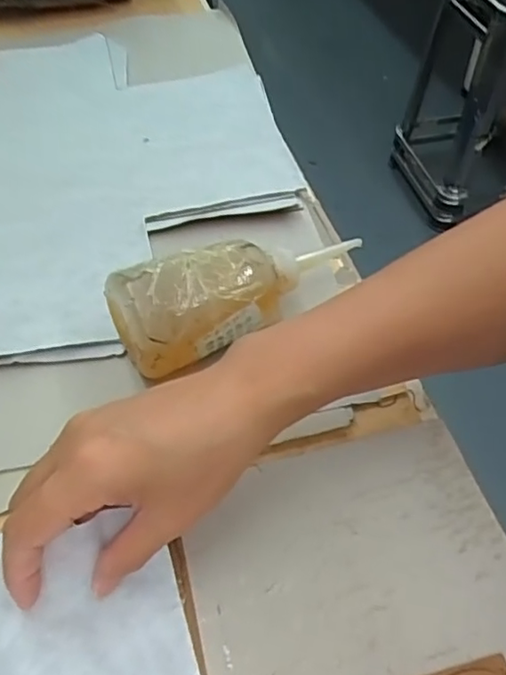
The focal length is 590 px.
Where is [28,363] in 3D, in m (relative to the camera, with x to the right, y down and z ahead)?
(-0.142, 0.016, 0.377)

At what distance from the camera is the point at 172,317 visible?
13.06 inches

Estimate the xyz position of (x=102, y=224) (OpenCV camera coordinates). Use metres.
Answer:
(-0.114, -0.086, 0.457)

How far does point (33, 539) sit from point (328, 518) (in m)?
0.148

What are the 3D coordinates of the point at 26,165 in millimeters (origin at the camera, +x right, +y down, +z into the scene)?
(-192, -145, 511)

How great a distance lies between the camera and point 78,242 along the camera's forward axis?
44.8 cm

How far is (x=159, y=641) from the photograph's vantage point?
274mm

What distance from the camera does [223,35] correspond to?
659mm

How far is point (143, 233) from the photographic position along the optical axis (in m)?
0.442

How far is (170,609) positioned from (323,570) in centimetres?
7.7

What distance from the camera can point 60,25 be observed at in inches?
27.20

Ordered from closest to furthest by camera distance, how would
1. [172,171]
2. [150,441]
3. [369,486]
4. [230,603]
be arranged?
[150,441], [230,603], [369,486], [172,171]

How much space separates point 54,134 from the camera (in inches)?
20.83

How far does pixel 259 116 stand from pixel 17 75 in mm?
246

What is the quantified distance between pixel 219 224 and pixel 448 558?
277 millimetres

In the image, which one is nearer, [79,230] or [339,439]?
[339,439]

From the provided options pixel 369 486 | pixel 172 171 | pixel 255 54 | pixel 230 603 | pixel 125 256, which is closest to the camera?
pixel 230 603

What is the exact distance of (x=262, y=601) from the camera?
28.6 cm

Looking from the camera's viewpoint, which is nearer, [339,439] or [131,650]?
[131,650]

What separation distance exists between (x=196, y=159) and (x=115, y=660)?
0.378 m

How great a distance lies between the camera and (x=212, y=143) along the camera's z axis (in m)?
0.511

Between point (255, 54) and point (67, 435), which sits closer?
point (67, 435)

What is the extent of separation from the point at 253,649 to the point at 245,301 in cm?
18.3
